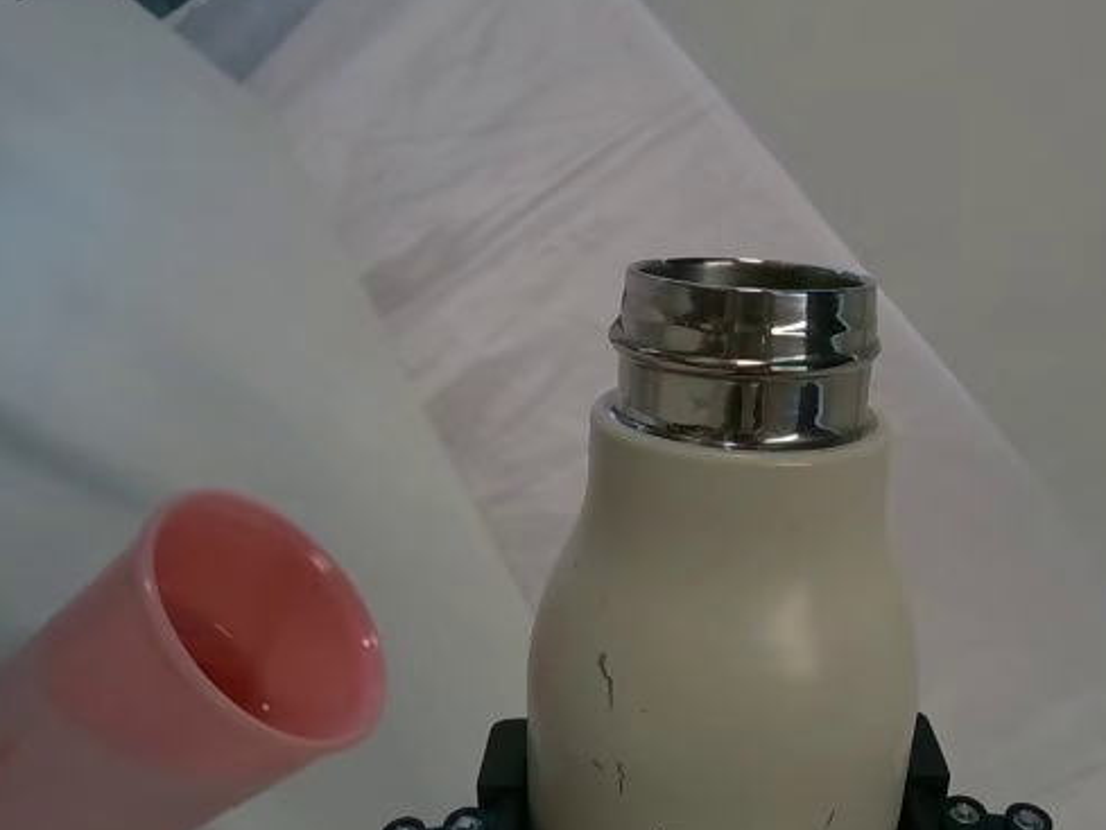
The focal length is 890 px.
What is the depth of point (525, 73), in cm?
74.0
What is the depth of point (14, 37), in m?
0.445
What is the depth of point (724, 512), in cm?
13.0
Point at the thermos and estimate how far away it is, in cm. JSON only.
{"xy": [724, 666], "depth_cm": 13.3}
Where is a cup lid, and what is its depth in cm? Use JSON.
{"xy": [170, 693], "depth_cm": 16.5}
